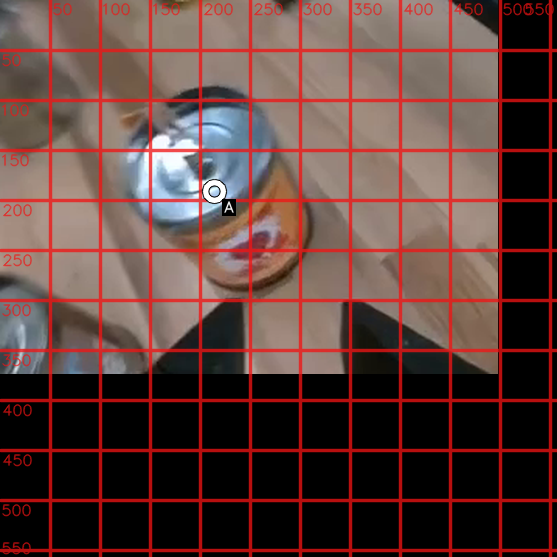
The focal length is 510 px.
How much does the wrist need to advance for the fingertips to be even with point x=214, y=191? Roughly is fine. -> 12 centimeters
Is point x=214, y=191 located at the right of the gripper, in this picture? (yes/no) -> No
